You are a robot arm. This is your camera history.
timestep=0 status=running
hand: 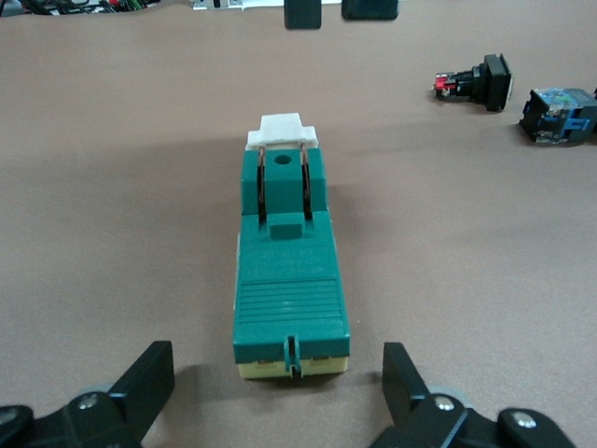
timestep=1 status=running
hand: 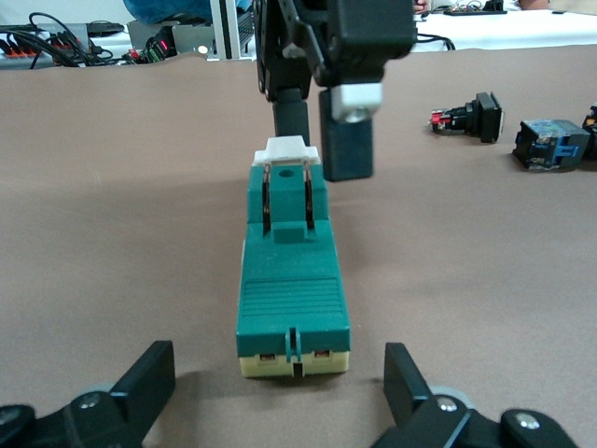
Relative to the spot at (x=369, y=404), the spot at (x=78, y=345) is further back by 24 millimetres.
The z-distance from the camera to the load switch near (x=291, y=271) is 158 millimetres.
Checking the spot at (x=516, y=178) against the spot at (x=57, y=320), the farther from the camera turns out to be the spot at (x=516, y=178).
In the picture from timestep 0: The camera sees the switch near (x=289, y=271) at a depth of 151 millimetres.
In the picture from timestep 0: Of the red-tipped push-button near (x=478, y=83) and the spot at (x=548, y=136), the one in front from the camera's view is the spot at (x=548, y=136).
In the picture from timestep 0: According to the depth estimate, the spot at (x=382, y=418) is 136 millimetres from the camera.
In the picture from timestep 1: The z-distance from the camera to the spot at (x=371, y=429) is 131 millimetres.
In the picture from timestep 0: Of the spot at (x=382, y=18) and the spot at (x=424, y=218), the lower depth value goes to the spot at (x=382, y=18).
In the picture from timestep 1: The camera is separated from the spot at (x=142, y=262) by 209 millimetres.
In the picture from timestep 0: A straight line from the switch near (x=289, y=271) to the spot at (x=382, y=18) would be 138 millimetres long.
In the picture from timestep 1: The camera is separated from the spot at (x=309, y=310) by 141 millimetres.
